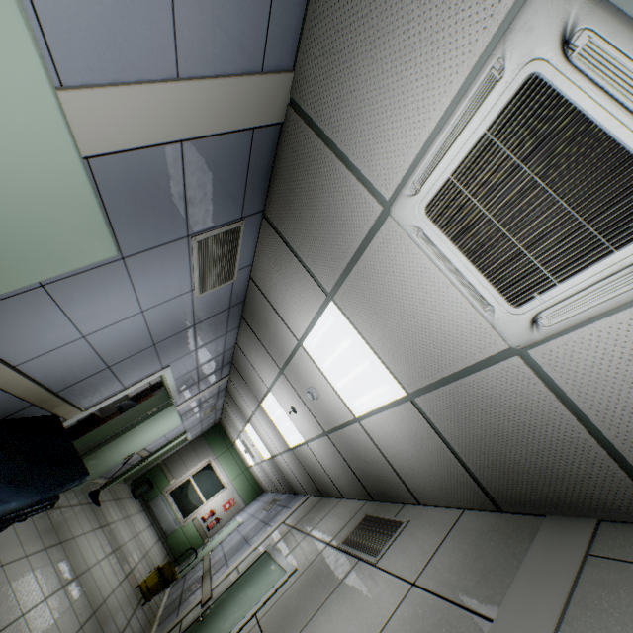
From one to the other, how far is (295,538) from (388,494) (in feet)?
7.02

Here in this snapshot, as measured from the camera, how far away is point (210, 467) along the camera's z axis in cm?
1149

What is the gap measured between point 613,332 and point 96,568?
23.0 feet

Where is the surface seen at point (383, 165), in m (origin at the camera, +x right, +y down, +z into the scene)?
(0.36, -0.81, 1.69)

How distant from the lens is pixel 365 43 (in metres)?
1.47

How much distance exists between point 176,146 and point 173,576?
7835mm

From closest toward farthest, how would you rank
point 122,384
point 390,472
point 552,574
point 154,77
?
point 154,77 → point 552,574 → point 390,472 → point 122,384

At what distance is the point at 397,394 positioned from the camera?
2.53 meters

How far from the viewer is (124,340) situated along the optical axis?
3135mm

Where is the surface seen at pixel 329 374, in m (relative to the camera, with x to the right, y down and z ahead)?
(0.14, 0.60, 3.27)

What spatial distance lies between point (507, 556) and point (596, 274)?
1754 mm

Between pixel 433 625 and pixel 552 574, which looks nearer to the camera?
pixel 552 574

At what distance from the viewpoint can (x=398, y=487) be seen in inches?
128

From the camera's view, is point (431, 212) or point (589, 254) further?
point (431, 212)

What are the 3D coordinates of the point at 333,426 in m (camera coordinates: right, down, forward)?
(0.21, 1.33, 3.81)

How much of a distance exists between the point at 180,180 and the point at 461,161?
1637mm

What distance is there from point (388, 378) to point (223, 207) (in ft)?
6.14

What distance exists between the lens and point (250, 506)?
34.0 feet

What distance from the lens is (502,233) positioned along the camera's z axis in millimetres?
1338

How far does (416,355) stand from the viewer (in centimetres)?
216

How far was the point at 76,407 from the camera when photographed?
11.6 feet

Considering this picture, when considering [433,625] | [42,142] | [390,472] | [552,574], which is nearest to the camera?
[42,142]

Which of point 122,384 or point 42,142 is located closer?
point 42,142
